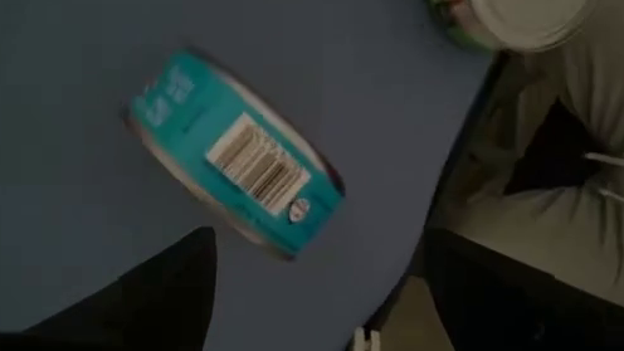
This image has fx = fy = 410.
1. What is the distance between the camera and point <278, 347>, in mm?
Approximately 249mm.
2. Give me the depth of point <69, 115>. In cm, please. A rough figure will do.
The depth is 18cm.
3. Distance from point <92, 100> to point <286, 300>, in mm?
approx 152mm
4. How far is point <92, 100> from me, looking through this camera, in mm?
About 179mm from the camera.
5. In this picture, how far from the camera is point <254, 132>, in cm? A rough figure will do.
The depth is 13cm.
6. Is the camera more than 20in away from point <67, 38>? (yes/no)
no
